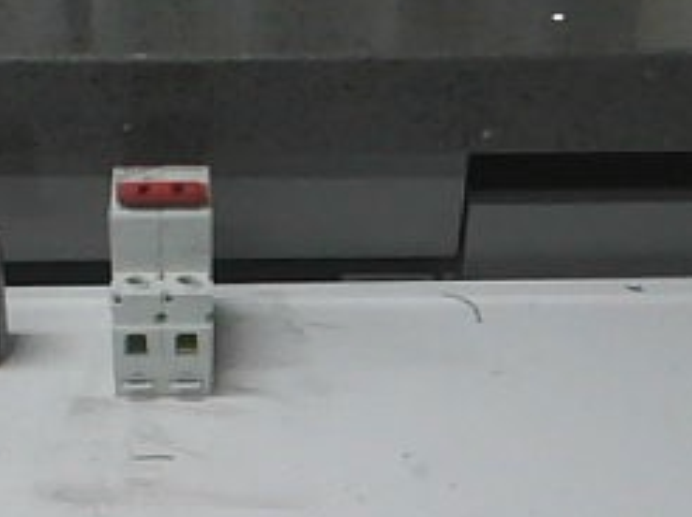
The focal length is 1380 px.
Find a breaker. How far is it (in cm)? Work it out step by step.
Location: (158, 209)
Endpoints: (113, 280), (209, 280)
Size in the image = 209 - 113 = 96 px
Real size ≈ 3.3 cm
Distance from the camera = focal length * real size / size in the image = 1380 * 3.3 / 96 = 47.4 cm
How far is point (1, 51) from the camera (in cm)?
53.3
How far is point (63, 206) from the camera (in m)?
0.566
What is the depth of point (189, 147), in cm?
54.0
